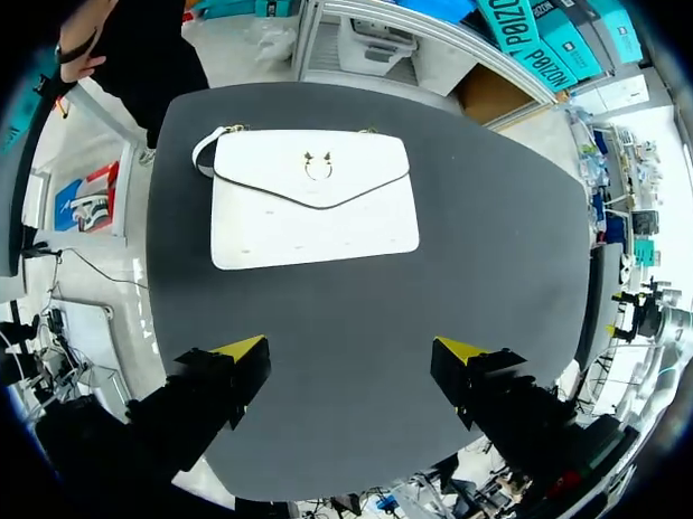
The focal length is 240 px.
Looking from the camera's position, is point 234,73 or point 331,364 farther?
point 234,73

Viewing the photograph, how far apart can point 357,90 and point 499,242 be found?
1.104 ft

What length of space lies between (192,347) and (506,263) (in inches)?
19.73

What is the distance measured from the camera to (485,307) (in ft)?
1.128

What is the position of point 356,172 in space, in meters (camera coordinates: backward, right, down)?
(-0.212, 0.009, -0.081)

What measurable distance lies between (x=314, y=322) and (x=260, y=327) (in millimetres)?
63

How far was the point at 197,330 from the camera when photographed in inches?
9.10

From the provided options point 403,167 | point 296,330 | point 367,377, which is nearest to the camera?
point 403,167

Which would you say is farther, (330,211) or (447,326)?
(447,326)

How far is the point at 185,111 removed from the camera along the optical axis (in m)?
0.214

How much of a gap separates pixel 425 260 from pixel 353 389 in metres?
0.202

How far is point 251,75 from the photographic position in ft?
2.973

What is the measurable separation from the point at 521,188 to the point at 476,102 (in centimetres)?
103.7

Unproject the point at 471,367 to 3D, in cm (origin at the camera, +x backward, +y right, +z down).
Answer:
(-6.9, 4.4, 3.8)

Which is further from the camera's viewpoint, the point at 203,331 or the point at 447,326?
the point at 447,326

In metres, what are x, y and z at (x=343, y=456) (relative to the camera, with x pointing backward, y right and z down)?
(-0.285, -0.007, 0.320)

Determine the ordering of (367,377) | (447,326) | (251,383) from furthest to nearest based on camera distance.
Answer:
(447,326) > (367,377) > (251,383)

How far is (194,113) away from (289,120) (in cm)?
13.4

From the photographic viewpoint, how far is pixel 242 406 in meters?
0.075

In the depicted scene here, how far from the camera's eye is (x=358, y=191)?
21.3cm

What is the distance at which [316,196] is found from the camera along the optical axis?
0.201 meters

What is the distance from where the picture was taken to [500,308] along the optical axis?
0.356 m

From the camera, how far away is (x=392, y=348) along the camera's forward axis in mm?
298
